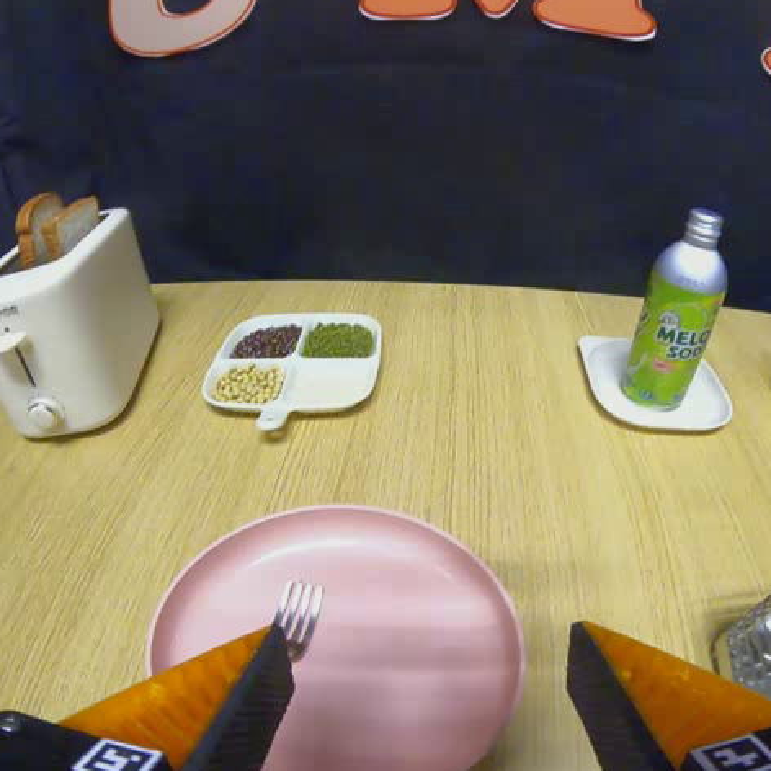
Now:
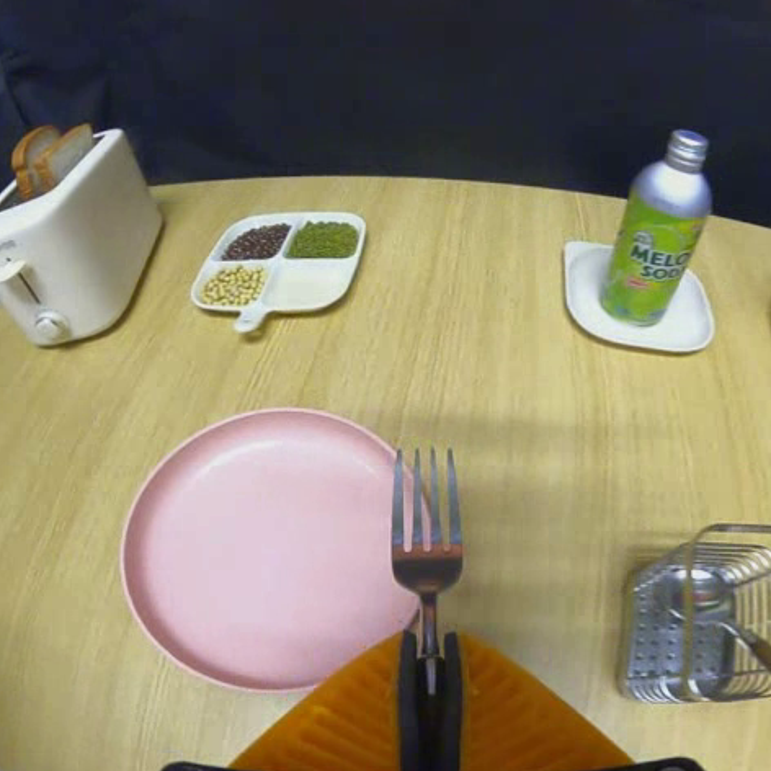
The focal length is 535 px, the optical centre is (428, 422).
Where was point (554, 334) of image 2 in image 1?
[585, 424]
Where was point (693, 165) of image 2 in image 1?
[710, 242]
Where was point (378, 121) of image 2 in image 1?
[373, 226]
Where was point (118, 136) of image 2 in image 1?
[124, 215]
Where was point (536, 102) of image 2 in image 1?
[527, 204]
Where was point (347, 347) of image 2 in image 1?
[379, 447]
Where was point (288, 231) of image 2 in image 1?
[299, 331]
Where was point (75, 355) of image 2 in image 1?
[69, 451]
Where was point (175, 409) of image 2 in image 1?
[193, 509]
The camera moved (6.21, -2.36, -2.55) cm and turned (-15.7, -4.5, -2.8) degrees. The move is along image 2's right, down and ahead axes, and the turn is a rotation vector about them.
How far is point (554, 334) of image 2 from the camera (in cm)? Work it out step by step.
Match in image 1: (585, 424)
Lens distortion: too large to triangulate
Estimated depth ≈ 43.4 cm
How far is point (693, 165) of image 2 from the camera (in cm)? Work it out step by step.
Match in image 1: (710, 242)
Lens distortion: too large to triangulate
Estimated depth ≈ 29.7 cm
